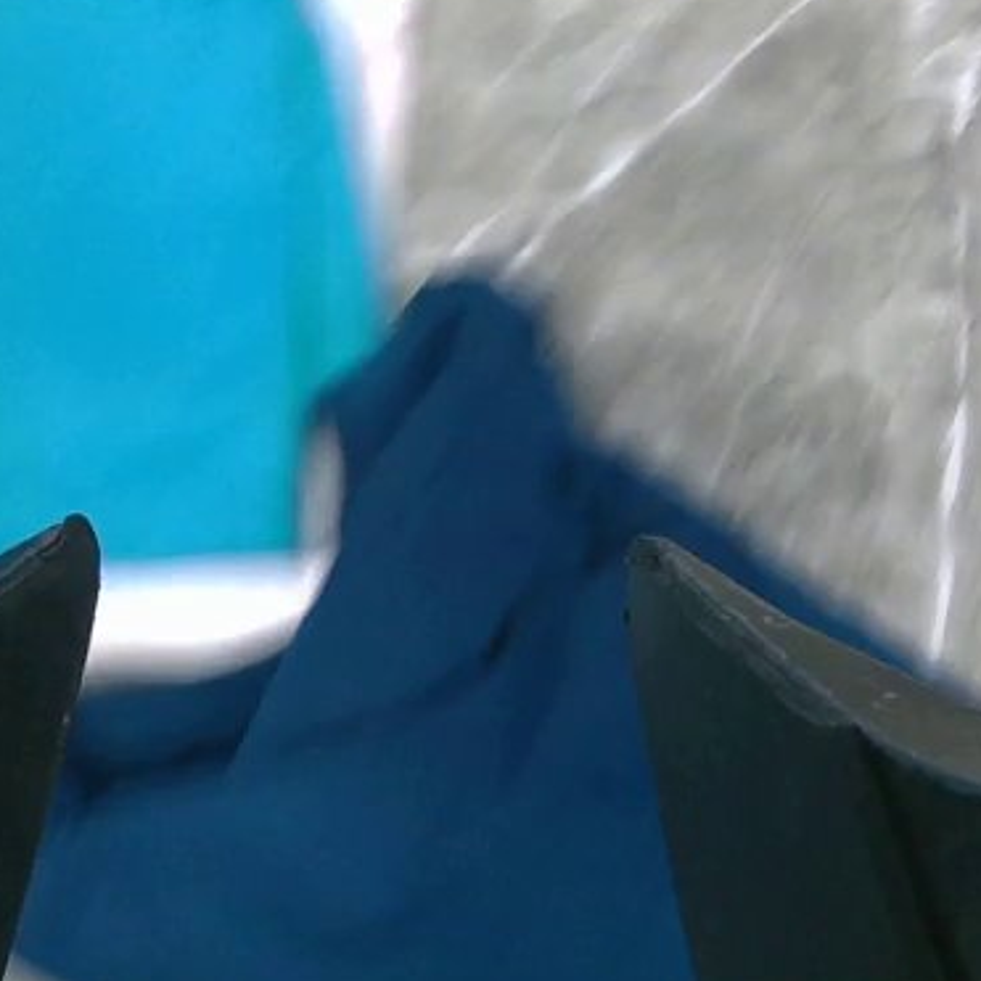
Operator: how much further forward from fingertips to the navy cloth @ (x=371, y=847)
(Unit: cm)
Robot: I'd say 1.6 cm.
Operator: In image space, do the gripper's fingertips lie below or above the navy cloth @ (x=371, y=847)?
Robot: The gripper's fingertips appear above the navy cloth @ (x=371, y=847) in the photo.
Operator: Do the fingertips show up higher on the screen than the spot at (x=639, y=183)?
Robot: No.
